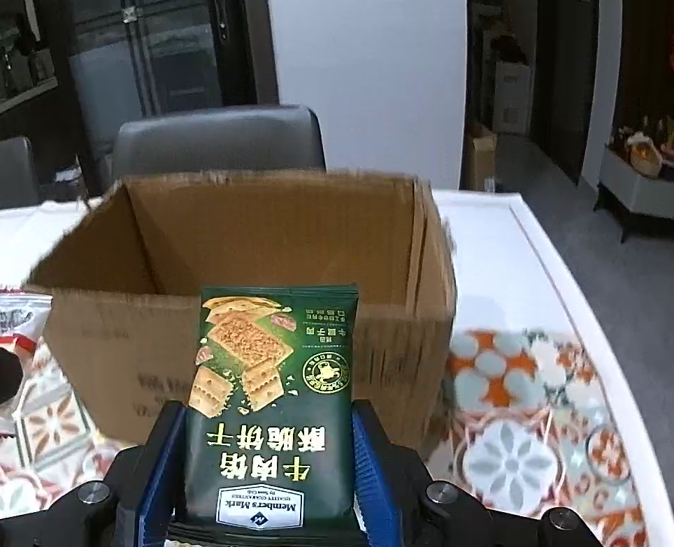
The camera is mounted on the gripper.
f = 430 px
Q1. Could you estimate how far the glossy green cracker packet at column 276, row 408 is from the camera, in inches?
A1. 4.1 inches or so.

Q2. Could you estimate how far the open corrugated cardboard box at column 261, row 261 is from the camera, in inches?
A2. 13.5 inches or so.

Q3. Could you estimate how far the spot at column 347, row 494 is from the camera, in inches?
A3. 3.6 inches or so.

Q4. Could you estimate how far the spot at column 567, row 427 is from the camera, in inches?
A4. 11.6 inches or so.

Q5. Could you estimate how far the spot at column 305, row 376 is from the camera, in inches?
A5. 4.4 inches or so.

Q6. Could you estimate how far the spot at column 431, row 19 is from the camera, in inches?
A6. 43.9 inches or so.

